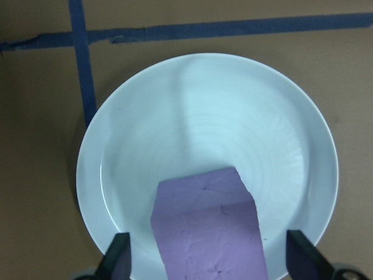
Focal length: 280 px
(1) Which is the more distant of the pale blue plate at column 173, row 132 and the spot at pixel column 301, row 234?
Solution: pale blue plate at column 173, row 132
(2) is the purple block at column 212, row 236 behind the spot at pixel column 67, row 56 depth-wise
Answer yes or no.
Solution: No.
(3) what depth is the spot at pixel column 279, row 196 at
(Unit: centimetres) Digits only.
Solution: 23
(4) How far is the spot at pixel column 46, row 127 from the purple block at column 212, row 236, in centimetres? Digits only.
Solution: 15
(5) Tell me the distance from the camera to the spot at pixel column 22, row 183. (Unit: centimetres) Digits only.
Solution: 23
